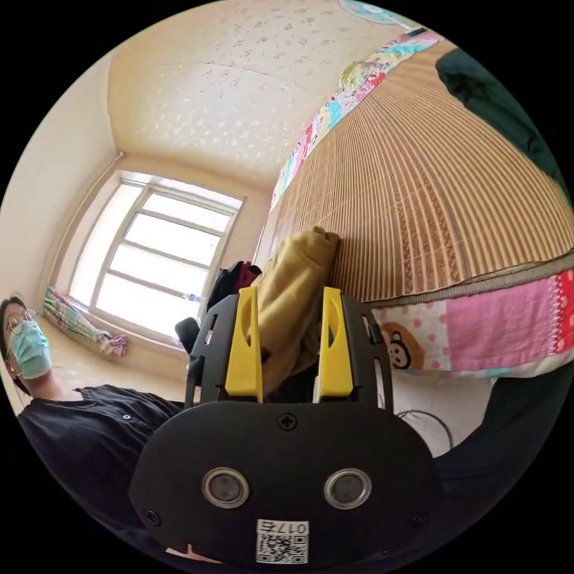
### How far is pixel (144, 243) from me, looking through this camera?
Roughly 1495 mm from the viewpoint.

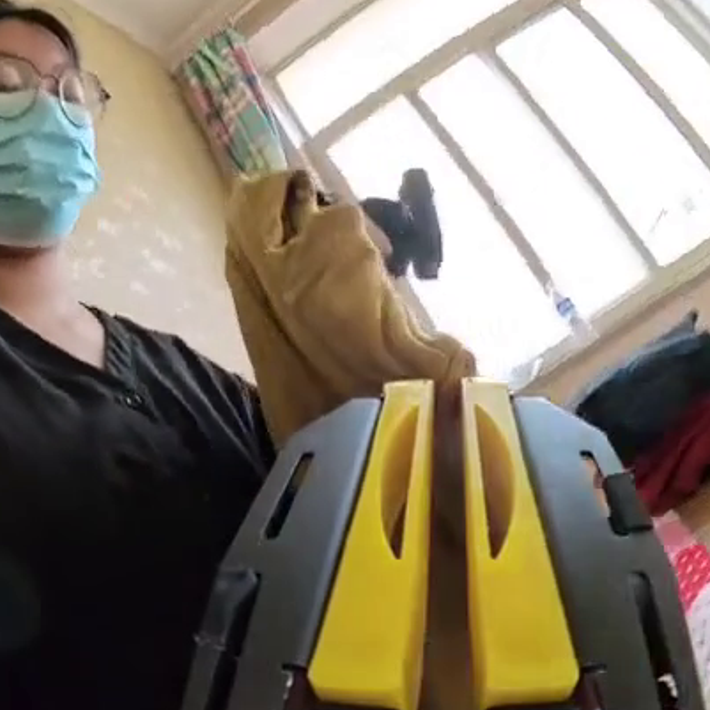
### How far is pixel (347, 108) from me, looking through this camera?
Roughly 2260 mm from the viewpoint.

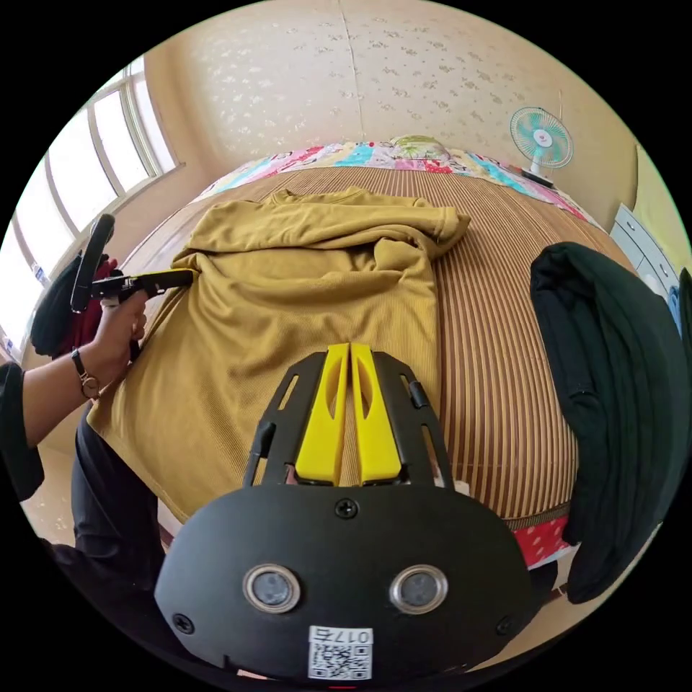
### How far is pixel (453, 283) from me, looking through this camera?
Roughly 213 mm from the viewpoint.

